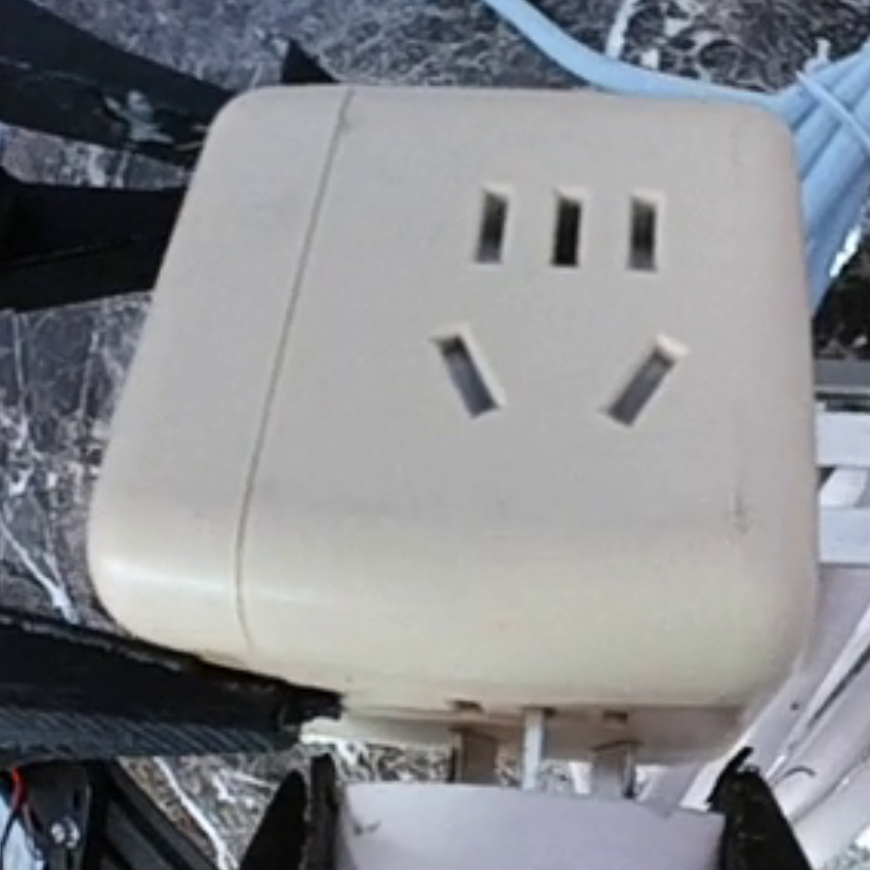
Can you tell how far the plug at (x=465, y=444) is from the camera in millimetres?
77 mm
Give me the width of the plug at (x=465, y=444), please. [millimetres]
55 mm
